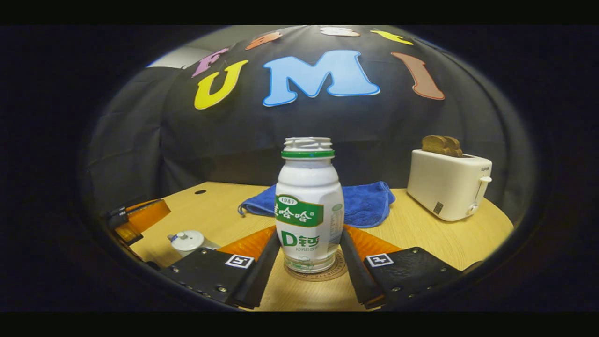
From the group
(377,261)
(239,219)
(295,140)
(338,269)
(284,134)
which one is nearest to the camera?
(377,261)

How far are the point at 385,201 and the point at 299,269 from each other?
0.916ft

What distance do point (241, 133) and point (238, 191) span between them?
0.833 ft

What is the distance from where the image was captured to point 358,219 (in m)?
0.268

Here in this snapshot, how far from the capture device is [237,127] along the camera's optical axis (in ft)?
1.554

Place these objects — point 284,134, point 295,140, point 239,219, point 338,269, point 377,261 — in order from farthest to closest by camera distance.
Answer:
point 284,134 → point 239,219 → point 338,269 → point 295,140 → point 377,261

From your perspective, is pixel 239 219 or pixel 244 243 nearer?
pixel 244 243

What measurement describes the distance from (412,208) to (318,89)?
0.470 m

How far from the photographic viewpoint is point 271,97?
15.03 inches

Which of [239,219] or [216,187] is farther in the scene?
[216,187]

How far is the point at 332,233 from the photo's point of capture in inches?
4.39

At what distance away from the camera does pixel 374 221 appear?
25.7 cm

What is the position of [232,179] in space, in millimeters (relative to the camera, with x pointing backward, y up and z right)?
(-605, 5, -311)

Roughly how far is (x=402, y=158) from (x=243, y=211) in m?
0.499

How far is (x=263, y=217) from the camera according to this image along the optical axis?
324mm

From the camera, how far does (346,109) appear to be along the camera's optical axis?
1.133 feet

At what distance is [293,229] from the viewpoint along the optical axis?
0.348ft

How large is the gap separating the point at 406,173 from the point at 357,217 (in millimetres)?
280

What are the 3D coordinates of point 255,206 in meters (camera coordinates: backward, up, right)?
(-0.320, -0.072, -0.106)

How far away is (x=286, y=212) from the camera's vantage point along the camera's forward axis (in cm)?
10.5

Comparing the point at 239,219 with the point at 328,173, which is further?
the point at 239,219

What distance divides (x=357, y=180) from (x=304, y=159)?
1.276 feet

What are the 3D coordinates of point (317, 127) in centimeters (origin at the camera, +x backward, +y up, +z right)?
(-39.8, 17.8, 5.3)
